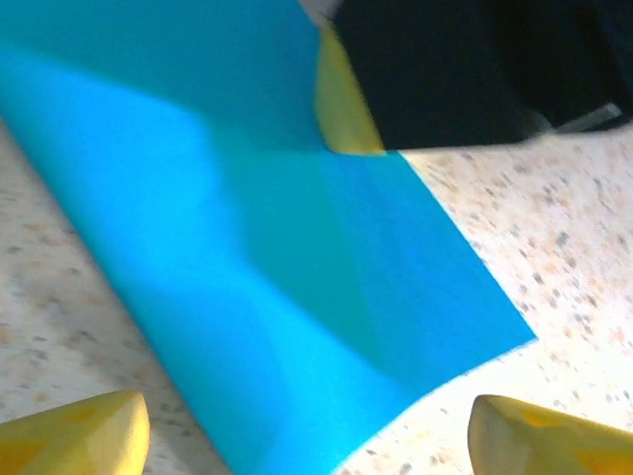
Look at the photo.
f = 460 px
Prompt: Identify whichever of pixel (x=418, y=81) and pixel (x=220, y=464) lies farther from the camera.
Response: pixel (x=220, y=464)

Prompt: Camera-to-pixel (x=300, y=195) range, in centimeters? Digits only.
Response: 14.6

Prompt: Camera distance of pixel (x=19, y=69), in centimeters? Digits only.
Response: 13.0

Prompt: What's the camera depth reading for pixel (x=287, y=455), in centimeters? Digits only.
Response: 13.3

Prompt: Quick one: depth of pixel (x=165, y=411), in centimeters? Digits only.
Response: 12.9

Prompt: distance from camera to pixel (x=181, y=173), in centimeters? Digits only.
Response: 13.8

